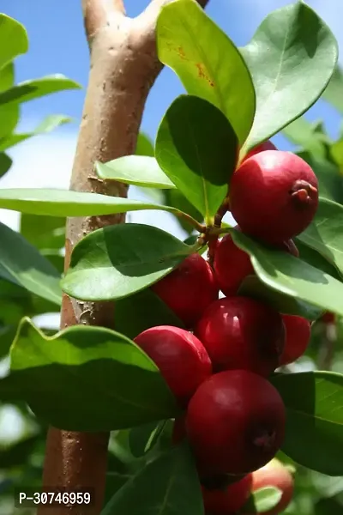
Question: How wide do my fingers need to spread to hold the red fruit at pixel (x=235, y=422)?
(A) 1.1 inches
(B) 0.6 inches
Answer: (A) 1.1 inches

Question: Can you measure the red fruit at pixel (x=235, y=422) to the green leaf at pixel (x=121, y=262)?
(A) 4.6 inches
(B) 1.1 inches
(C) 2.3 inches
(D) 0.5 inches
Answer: (C) 2.3 inches

